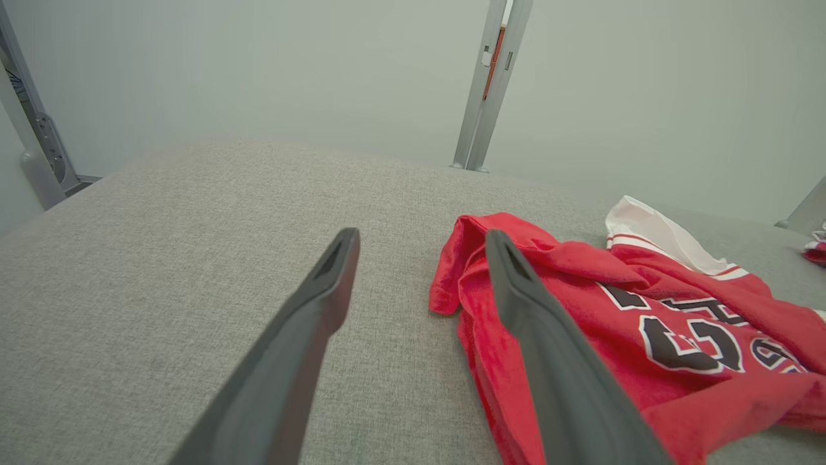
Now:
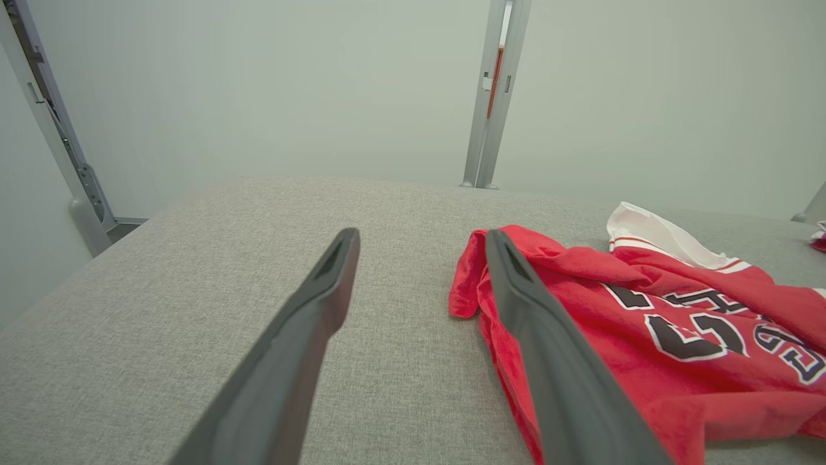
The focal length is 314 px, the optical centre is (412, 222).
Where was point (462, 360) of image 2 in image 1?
[440, 364]
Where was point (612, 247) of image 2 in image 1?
[609, 243]
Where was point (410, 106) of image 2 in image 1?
[403, 77]
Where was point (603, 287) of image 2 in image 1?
[597, 285]
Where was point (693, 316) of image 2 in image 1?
[690, 322]
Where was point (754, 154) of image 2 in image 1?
[747, 157]
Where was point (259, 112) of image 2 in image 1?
[238, 69]
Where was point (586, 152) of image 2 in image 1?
[582, 141]
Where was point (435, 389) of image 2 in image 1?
[407, 396]
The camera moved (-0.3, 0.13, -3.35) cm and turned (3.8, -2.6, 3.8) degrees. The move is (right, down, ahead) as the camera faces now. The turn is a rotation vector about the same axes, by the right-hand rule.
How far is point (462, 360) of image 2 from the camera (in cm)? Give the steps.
Match in image 1: (440, 364)
Lens distortion: small
With the camera's turn undone = (440, 364) rotated by (-3.8, 2.6, -3.8) degrees = (466, 388)
Shift in y = 388 - 360 = 28 px
Pixels from centre = 388 - 222 = 166 px
Depth = (focal length · move down - pixels from centre · move ahead) / shift = (314 · 0.13 - 166 · (-3.35)) / 28 = (40.82 - (-556.1)) / 28 = 596.92 / 28 = 21.3 cm
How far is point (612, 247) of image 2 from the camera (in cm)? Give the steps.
Match in image 1: (609, 243)
Lens distortion: small
With the camera's turn undone = (609, 243) rotated by (-3.8, 2.6, -3.8) degrees = (632, 251)
Shift in x = 632 - 612 = 20 px
Pixels from centre = 632 - 412 = 220 px
Depth = (focal length · move right - pixels from centre · move ahead) / shift = (314 · (-0.3) - 220 · (-3.35)) / 20 = (-94.2 - (-737)) / 20 = 642.8 / 20 = 32.1 cm
